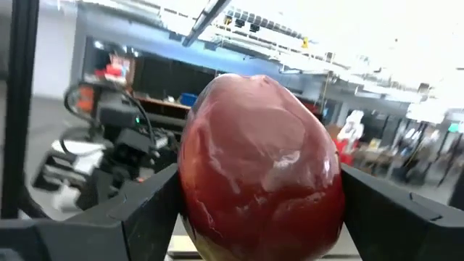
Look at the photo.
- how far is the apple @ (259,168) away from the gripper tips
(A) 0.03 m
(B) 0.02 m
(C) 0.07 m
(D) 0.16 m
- A
